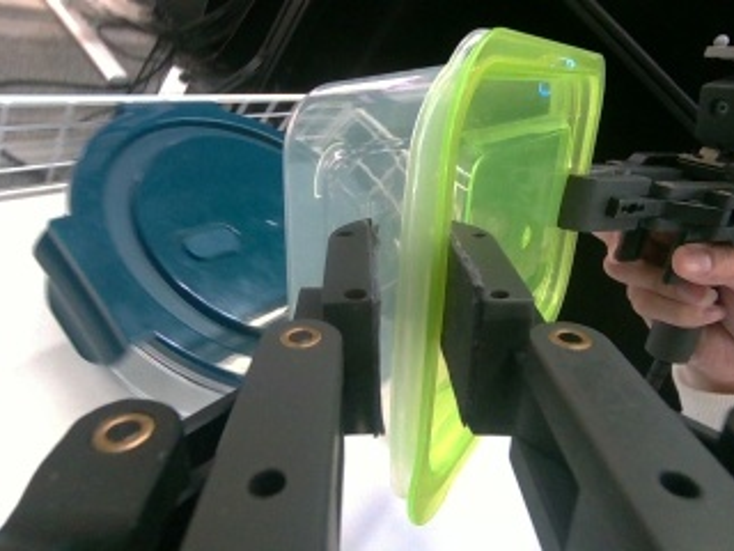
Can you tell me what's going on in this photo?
A black gripper holds the edge of a clear container with a bright green lid, next to a round container with a dark blue lid, while a hand holds another black gripper device on the right.

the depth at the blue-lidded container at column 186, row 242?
approximately 7.1in

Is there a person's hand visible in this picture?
Yes, on the right side.

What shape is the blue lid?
Round, with a tab sticking out.

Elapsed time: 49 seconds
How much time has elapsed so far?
49 seconds

